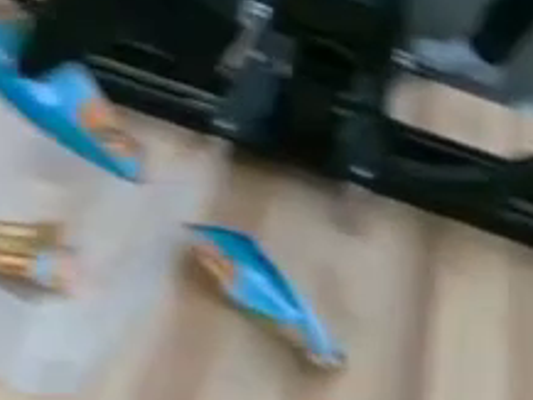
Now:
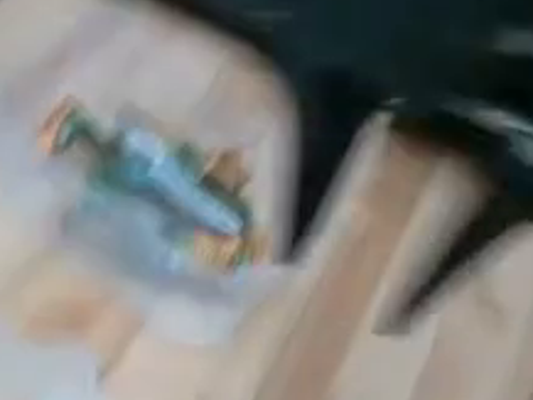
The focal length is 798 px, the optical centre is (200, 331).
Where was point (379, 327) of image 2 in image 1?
[236, 354]
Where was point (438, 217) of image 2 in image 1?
[282, 238]
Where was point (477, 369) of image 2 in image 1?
[339, 379]
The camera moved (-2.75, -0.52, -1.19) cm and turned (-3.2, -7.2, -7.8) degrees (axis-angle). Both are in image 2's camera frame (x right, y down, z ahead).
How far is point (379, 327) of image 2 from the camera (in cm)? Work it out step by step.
Match in image 1: (236, 354)
Lens distortion: small
Corrected for the turn = (236, 354) rotated by (3.2, 7.2, 7.8) degrees = (337, 321)
Disparity in x = 337 - 379 = -42 px
Pixels from centre = 337 - 200 = 137 px
Depth = (focal length * move right - pixels from centre * move ahead) / disparity = (798 * (-2.75) - 137 * (-1.19)) / (-42) = (-2194.5 - (-163.03)) / (-42) = -2031.47 / (-42) = 48.4 cm
